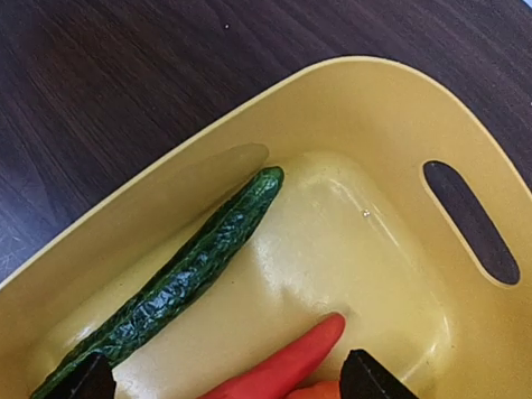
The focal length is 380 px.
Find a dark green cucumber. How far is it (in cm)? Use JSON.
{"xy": [180, 281], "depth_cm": 20.8}
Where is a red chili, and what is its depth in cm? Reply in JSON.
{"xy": [248, 388], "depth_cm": 19.5}
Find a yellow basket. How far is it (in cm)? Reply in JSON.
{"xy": [192, 147], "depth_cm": 13.5}
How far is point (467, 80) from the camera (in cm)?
24.5
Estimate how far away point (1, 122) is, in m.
0.27
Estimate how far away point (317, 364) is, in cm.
20.3
